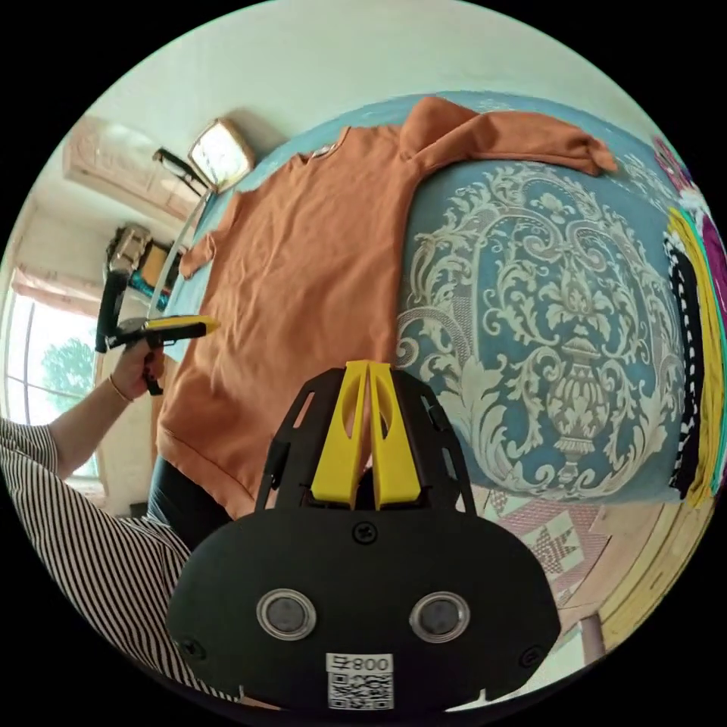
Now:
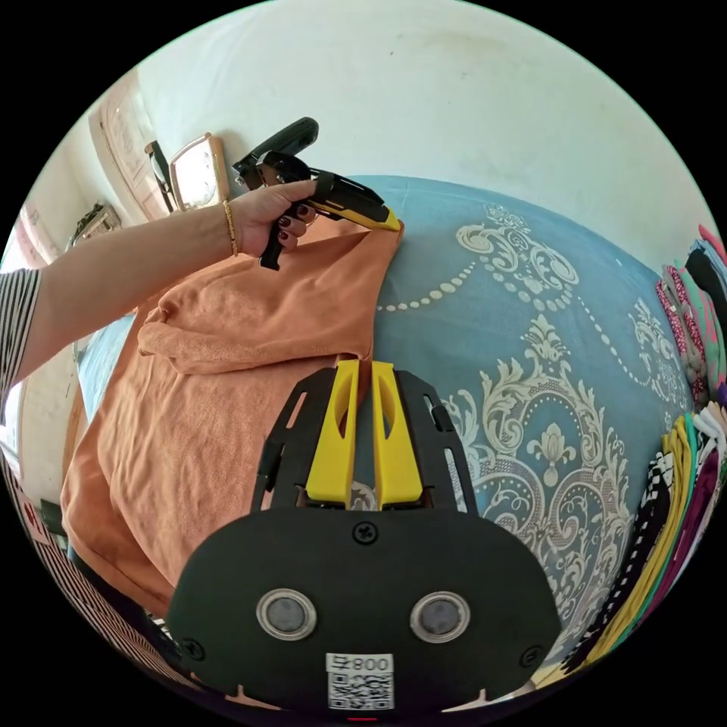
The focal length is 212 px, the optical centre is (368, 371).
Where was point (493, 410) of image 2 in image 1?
[496, 188]
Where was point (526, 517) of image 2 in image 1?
[549, 240]
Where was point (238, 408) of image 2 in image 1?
[327, 237]
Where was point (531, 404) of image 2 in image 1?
[524, 184]
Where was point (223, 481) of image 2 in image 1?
[322, 276]
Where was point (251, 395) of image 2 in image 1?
[335, 227]
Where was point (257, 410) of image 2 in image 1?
[342, 230]
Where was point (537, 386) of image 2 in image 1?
[526, 177]
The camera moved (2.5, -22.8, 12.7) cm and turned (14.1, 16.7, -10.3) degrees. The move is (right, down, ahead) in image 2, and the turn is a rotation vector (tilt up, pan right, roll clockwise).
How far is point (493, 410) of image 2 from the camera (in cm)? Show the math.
Same point in image 1: (496, 188)
Lens distortion: too large to triangulate
Depth by eye ≈ 20.8 cm
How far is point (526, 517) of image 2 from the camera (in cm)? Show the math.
Same point in image 1: (549, 240)
Lens distortion: too large to triangulate
Depth by eye ≈ 15.2 cm
